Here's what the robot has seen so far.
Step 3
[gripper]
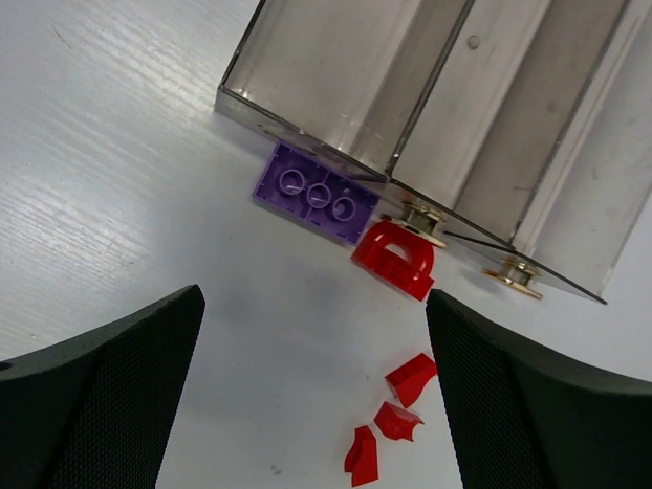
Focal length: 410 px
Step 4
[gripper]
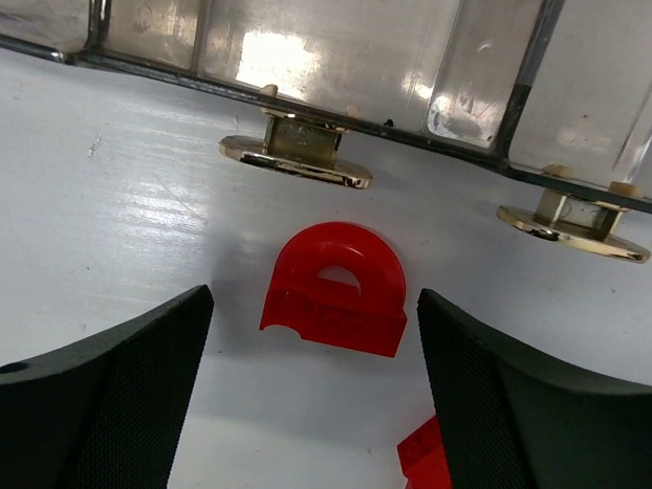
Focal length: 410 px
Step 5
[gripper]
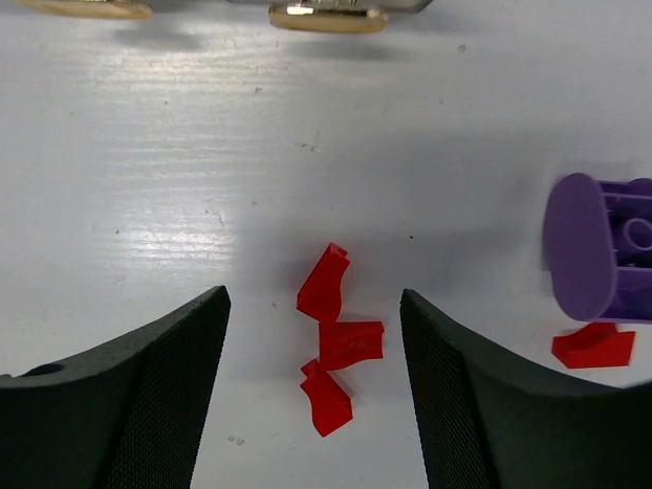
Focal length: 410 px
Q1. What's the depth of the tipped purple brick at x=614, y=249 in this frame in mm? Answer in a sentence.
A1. I'd estimate 149 mm.

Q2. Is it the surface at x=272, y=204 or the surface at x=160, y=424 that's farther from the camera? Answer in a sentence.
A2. The surface at x=272, y=204 is further away.

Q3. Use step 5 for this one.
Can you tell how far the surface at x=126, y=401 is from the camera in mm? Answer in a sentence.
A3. It's roughly 77 mm from the lens.

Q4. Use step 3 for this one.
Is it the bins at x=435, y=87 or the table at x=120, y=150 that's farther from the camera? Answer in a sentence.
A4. It would be the bins.

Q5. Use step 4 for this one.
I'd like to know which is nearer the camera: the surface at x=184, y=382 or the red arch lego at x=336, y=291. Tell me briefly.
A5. The surface at x=184, y=382, I think.

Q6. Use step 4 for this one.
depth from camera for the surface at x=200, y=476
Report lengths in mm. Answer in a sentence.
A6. I'd say 182 mm.

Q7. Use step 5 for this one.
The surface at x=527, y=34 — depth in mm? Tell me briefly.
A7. 170 mm.

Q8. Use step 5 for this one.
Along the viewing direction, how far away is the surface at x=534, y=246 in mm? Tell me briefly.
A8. About 196 mm.

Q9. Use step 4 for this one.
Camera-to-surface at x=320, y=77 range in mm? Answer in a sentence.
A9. Its depth is about 130 mm.

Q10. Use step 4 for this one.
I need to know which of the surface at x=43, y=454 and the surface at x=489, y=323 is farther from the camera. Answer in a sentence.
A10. The surface at x=489, y=323 is farther.

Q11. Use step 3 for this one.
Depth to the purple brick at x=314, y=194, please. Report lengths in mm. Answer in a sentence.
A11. It's 217 mm away.

